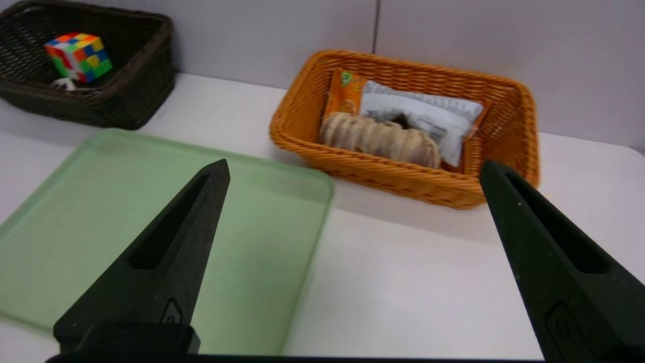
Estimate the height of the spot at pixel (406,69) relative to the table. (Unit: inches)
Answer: 3.3 in
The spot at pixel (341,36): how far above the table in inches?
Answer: 4.3 in
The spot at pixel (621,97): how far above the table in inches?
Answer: 3.1 in
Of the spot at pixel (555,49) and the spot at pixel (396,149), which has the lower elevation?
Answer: the spot at pixel (396,149)
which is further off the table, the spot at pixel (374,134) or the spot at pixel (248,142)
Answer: the spot at pixel (374,134)
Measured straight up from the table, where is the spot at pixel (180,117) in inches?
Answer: 0.0 in
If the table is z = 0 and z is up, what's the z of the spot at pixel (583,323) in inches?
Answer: 10.9 in
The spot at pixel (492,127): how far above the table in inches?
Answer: 1.4 in
